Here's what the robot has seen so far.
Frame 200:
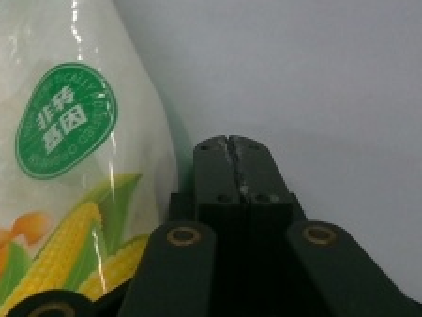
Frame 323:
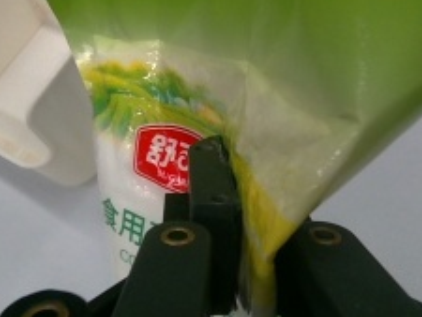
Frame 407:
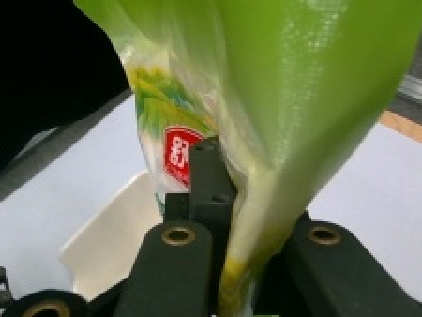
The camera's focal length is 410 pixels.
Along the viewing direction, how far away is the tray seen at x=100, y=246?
approx. 382 mm
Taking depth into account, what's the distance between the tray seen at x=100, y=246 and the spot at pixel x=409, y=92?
approx. 1359 mm
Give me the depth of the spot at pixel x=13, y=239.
approx. 500 mm
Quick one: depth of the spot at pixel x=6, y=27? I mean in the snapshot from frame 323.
approx. 349 mm
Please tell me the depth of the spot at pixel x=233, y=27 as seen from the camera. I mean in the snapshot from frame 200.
approx. 148 mm
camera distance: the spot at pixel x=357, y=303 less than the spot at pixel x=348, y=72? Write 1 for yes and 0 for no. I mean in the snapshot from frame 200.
1
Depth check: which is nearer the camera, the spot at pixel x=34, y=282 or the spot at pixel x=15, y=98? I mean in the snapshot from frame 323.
the spot at pixel x=34, y=282
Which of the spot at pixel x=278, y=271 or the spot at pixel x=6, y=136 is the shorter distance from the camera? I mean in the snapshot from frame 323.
the spot at pixel x=278, y=271
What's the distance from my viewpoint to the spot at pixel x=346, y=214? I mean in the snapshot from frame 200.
approx. 129 mm
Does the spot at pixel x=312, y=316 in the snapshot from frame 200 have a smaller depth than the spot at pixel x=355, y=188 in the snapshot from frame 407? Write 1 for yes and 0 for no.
1
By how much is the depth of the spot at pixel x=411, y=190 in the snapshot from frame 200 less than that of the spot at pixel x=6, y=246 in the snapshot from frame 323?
153 mm
